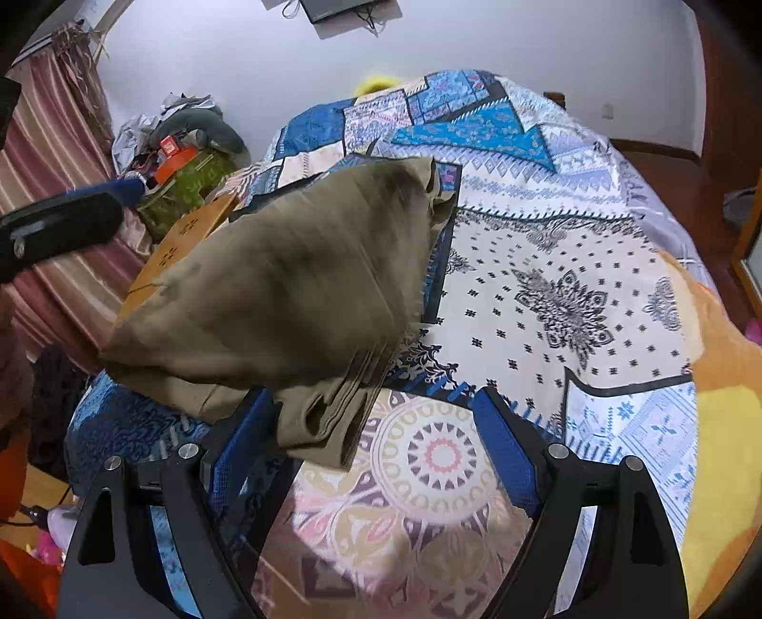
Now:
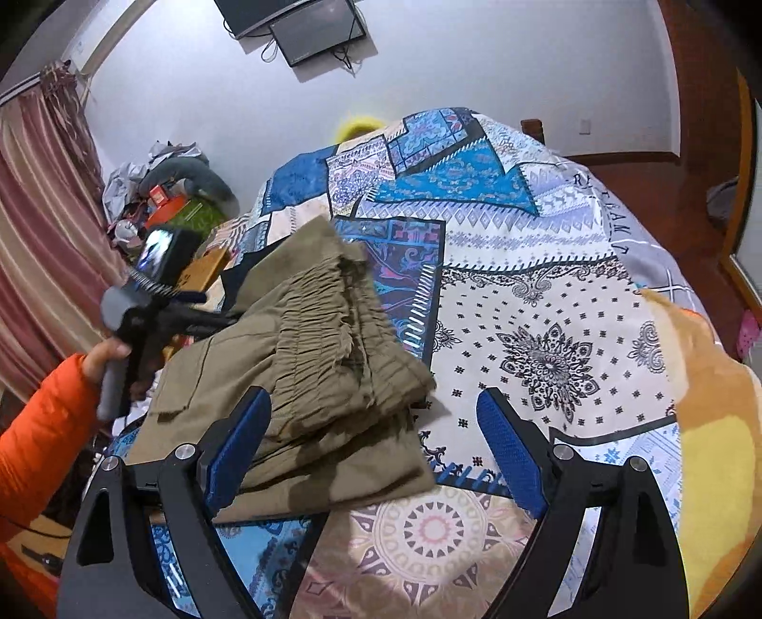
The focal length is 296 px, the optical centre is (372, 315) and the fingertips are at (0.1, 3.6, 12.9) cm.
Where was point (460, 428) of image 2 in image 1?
[474, 347]
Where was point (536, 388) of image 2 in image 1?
[551, 326]
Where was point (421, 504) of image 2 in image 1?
[429, 423]
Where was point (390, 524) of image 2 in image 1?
[392, 444]
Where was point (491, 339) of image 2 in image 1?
[506, 273]
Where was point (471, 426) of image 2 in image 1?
[486, 348]
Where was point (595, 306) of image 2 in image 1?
[610, 258]
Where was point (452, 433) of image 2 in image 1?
[465, 350]
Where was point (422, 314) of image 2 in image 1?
[435, 242]
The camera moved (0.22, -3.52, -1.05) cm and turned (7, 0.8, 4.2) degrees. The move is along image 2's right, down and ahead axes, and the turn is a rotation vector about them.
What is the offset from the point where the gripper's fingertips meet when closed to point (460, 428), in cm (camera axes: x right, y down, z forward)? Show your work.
Match in image 1: (474, 347)
Lens distortion: too large to triangulate
Depth by eye: about 16.1 cm
Right of the camera: about 5.2 cm
Down from the camera: about 6.7 cm
Offset = (right, down, depth) - fingertips = (5.2, 6.7, 16.1) - (0.1, 3.6, 12.9) = (5.1, 3.1, 3.2) cm
Between the fingers? no
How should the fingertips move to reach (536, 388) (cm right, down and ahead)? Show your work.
Match in image 1: (551, 326)
Lens distortion: too large to triangulate
Depth by eye: about 19.9 cm
Right of the camera: about 12.7 cm
Down from the camera: about 5.7 cm
Offset = (right, down, depth) - fingertips = (12.7, 5.7, 19.9) - (0.1, 3.6, 12.9) = (12.6, 2.1, 7.0) cm
Between the fingers? no
